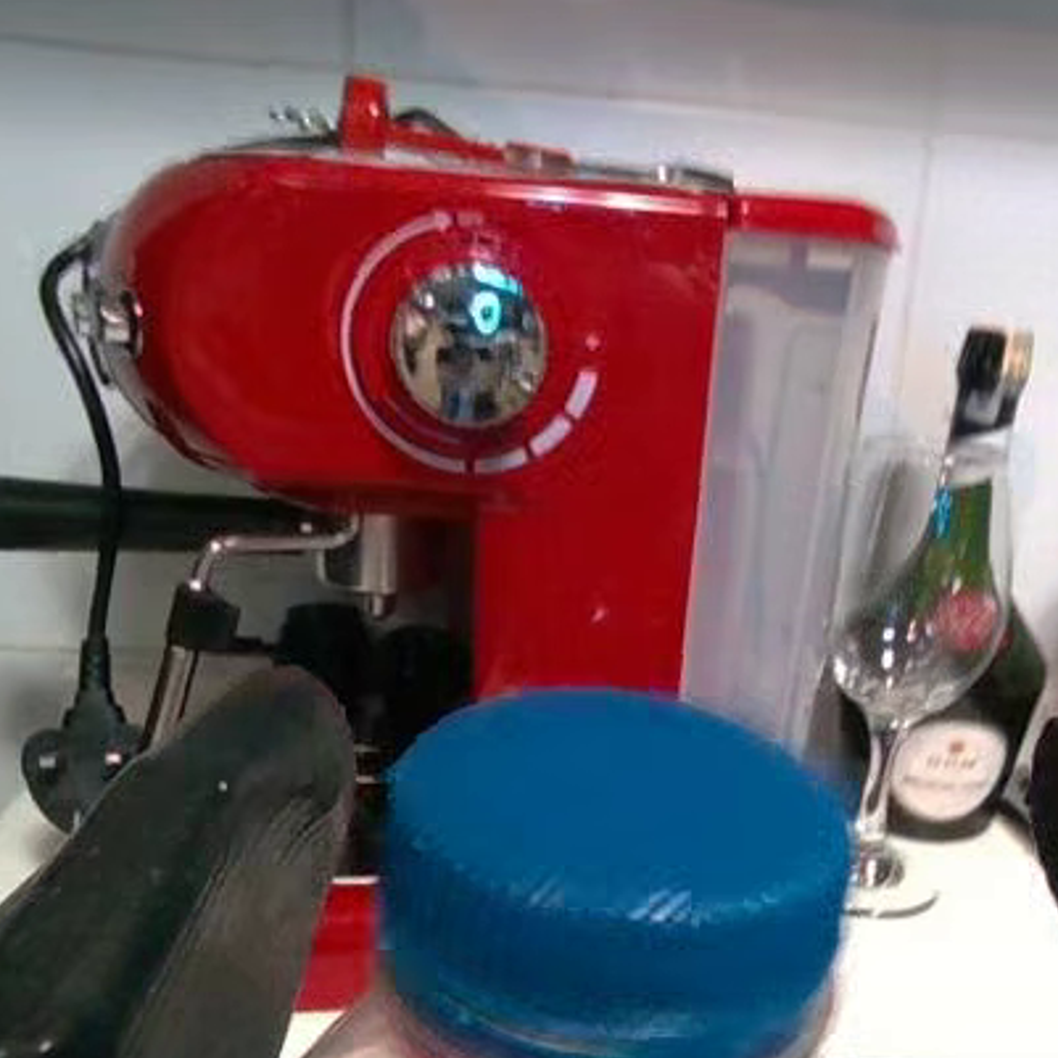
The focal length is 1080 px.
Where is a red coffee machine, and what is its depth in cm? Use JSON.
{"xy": [544, 386], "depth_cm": 31.3}
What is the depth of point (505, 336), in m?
0.304
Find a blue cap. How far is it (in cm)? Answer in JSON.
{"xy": [616, 869], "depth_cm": 7.5}
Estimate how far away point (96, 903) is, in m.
0.062
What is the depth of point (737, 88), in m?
0.511
